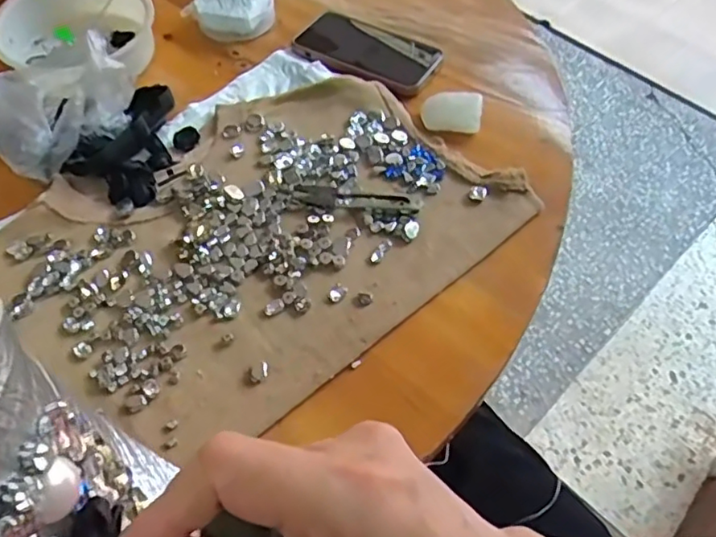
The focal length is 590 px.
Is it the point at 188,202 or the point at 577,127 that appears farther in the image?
the point at 577,127

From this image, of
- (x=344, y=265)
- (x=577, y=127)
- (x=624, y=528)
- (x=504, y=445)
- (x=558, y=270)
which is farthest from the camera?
(x=577, y=127)

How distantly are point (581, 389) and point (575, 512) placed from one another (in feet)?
2.391

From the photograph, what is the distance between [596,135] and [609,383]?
26.80 inches

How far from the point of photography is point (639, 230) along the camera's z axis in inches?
53.30

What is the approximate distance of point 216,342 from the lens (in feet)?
1.351

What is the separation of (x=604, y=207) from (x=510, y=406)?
1.844ft

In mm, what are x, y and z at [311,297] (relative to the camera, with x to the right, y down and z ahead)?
(-34, 21, 432)

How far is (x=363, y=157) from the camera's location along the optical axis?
0.509 metres

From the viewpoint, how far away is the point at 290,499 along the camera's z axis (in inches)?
6.12

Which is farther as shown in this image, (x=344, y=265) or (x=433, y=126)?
(x=433, y=126)

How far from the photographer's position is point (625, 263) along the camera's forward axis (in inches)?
51.32

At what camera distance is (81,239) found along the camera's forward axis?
17.90 inches

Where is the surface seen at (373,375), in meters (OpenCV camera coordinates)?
(0.011, 0.074, 0.406)

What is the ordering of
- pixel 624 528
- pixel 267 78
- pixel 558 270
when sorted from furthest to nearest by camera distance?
pixel 558 270 → pixel 624 528 → pixel 267 78

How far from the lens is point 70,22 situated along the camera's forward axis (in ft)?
1.969

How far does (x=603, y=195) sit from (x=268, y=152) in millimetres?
1130

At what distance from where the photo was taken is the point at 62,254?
0.445m

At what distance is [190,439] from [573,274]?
110.4 cm

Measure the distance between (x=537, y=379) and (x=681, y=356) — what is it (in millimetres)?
289

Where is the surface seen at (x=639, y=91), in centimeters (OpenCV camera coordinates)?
(75.8, -47.7, 159.3)

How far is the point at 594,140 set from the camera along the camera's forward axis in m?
1.513

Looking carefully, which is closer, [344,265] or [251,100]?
[344,265]
